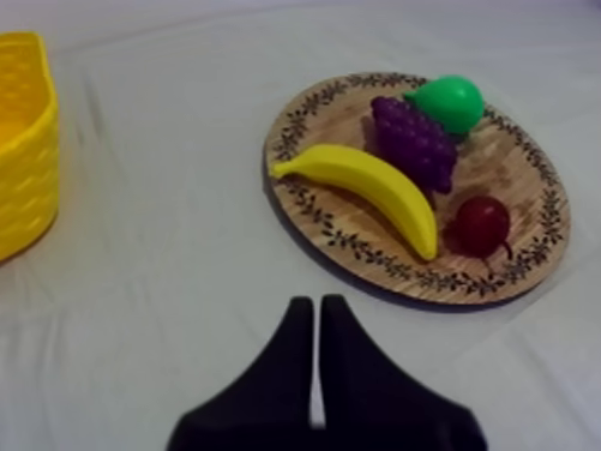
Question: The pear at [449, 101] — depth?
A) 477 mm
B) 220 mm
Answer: A)

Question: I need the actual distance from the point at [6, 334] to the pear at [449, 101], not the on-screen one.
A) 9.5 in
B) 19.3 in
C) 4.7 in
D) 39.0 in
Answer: B)

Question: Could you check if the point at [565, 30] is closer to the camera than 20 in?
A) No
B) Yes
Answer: A)

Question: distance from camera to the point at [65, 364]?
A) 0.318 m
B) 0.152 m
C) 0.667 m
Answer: A)

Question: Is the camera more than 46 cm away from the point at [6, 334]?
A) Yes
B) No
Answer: B)

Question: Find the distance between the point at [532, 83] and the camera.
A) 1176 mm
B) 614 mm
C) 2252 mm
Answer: B)

